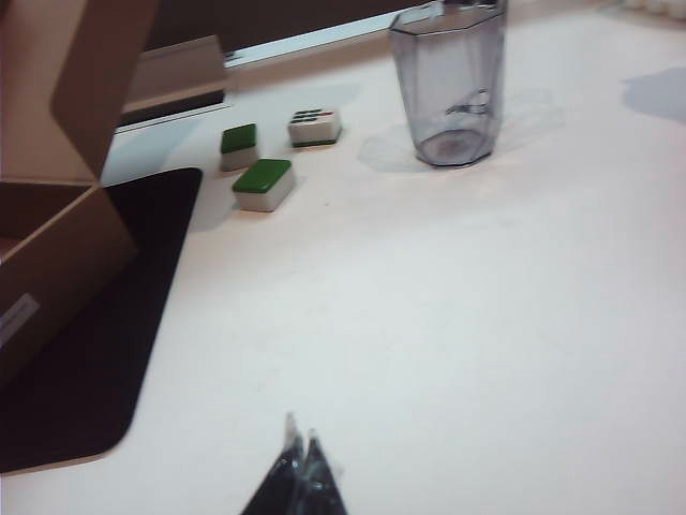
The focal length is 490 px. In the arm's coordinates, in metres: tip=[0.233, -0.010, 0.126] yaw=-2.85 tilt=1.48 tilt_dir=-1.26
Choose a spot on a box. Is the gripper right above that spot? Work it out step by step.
Box: at (70, 54)
Where the gripper would land: below the picture
Error right in the picture ≈ -0.159 m
Error up in the picture ≈ 0.247 m
Picture right, in the arm's axes = (cos(yaw), sin(yaw)) = (cos(-2.85), sin(-2.85)) = (-0.958, -0.287)
Picture up, in the arm's axes = (-sin(yaw), cos(yaw)) = (0.287, -0.958)
Move = error right × picture right + error up × picture up = -0.159 × (-0.958, -0.287) + 0.247 × (0.287, -0.958) = (0.223, -0.191) m
New position = tip + move = (0.233, -0.010) + (0.223, -0.191) = (0.456, -0.201) m
Distance to move = √(0.223² + (-0.191)²) = 0.294 m
Lined up (within 0.02 m)? 0.294 ≥ 0.02, so no
